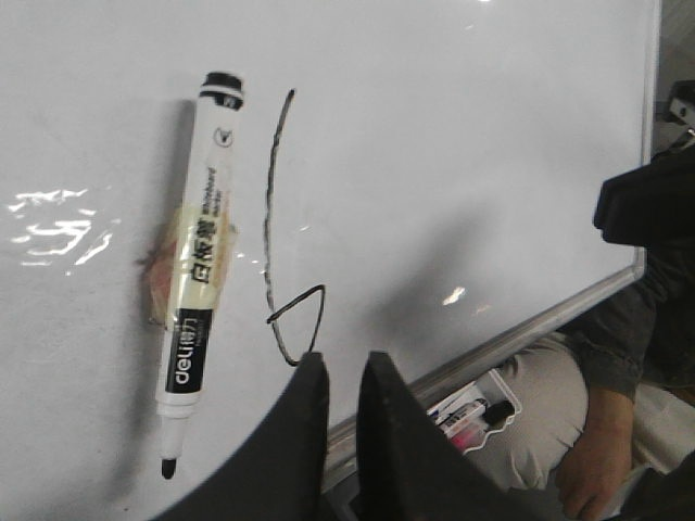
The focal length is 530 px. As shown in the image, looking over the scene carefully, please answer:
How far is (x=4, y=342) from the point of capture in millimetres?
163

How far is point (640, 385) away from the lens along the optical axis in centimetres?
93.5

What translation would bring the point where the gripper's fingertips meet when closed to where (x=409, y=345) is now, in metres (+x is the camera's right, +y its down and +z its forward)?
(0.036, 0.029, 0.196)

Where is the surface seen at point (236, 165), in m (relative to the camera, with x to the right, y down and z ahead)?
(-0.044, -0.029, 0.212)

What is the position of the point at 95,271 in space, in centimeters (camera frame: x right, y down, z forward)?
(-8.4, 1.1, 17.9)

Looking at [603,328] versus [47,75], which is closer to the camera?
[47,75]

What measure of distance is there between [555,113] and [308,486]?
1.246 feet

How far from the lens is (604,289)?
1.700 ft

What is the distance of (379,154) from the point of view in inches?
10.61

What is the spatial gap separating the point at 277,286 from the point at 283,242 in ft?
0.06

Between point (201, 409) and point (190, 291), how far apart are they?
59 millimetres

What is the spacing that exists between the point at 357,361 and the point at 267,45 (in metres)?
0.16

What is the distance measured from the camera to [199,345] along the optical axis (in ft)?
0.60

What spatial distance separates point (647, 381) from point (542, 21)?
2.693 feet

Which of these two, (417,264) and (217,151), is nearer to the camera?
(217,151)

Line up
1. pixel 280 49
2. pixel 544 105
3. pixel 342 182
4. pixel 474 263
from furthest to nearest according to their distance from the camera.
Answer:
pixel 544 105 → pixel 474 263 → pixel 342 182 → pixel 280 49

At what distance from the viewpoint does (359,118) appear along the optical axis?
256mm

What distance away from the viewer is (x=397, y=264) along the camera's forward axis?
11.47 inches

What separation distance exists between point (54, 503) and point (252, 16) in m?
0.18

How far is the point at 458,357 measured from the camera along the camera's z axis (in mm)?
356

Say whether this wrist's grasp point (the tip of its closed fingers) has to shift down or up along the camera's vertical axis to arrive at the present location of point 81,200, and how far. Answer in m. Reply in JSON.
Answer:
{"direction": "up", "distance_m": 0.046}

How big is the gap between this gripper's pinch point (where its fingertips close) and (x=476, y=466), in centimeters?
4.6

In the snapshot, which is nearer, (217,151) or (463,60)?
(217,151)

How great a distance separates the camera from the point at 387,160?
274mm

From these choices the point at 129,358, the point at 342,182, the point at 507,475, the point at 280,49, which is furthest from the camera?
the point at 342,182

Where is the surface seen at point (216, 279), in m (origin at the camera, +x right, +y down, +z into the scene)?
(-0.046, 0.014, 0.189)

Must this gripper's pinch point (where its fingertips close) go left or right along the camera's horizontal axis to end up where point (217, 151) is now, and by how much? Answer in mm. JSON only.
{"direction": "left", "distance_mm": 45}
